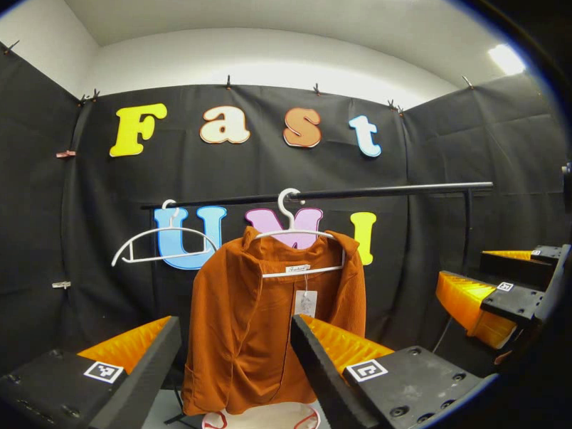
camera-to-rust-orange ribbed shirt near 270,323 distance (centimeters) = 49.0
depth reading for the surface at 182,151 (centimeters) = 93.4
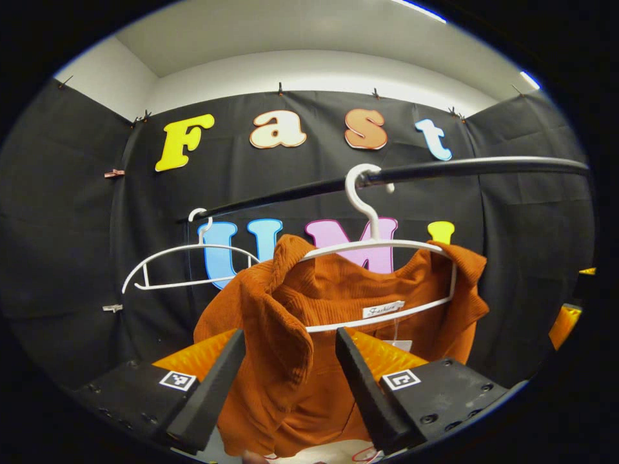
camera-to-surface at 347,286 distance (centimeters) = 23.0
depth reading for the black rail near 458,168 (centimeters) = 16.1
